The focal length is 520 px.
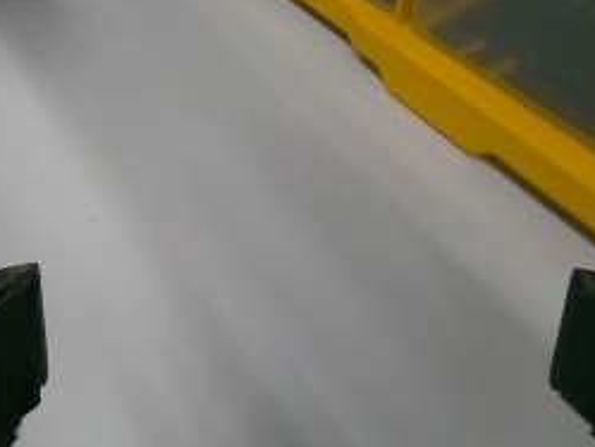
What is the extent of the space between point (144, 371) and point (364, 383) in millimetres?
71

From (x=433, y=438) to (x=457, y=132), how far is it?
12.0 cm

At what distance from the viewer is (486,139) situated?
0.681 feet

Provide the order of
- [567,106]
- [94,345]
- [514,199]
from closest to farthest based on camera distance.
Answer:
1. [94,345]
2. [567,106]
3. [514,199]

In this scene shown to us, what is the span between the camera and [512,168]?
20.4cm

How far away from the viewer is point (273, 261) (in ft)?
0.621

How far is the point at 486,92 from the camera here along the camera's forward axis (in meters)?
0.206

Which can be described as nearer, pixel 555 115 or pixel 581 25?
pixel 581 25

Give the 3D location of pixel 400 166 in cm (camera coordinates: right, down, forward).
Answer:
(4.1, -2.3, 21.8)

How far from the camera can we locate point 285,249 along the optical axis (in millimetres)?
193

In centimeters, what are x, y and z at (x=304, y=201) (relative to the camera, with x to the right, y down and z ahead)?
(0.2, -0.8, 20.6)

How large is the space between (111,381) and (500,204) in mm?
156

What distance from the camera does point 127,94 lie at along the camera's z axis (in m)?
0.240

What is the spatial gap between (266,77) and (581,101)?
0.426 feet

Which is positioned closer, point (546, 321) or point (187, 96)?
point (546, 321)

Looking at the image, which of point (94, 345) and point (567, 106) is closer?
point (94, 345)

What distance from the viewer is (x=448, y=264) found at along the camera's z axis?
19.2 centimetres

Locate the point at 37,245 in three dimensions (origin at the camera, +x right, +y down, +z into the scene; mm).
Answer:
(-100, 8, 190)

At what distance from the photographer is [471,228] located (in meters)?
0.201

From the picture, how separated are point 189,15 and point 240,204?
5.22 inches

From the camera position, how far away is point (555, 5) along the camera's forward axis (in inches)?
6.90

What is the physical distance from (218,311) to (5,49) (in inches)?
7.66

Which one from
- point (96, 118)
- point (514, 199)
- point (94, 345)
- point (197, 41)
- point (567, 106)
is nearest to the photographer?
point (94, 345)
